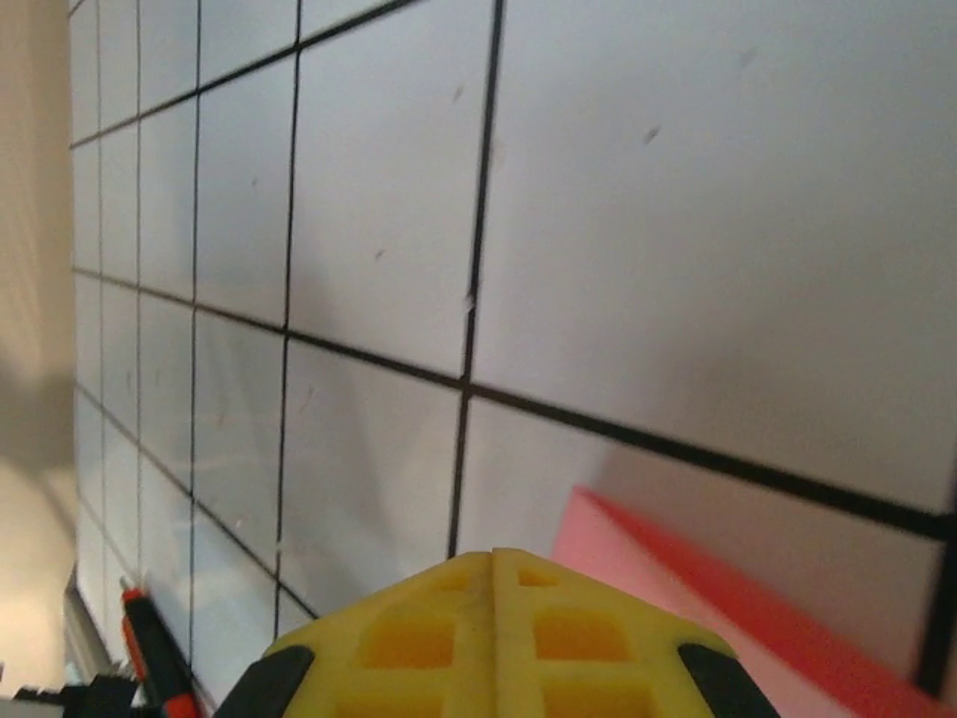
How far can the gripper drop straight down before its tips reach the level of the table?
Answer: I'd estimate 1.4 in.
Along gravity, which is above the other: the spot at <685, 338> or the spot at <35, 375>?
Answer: The spot at <35, 375> is higher.
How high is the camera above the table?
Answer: It's 4.0 in up.
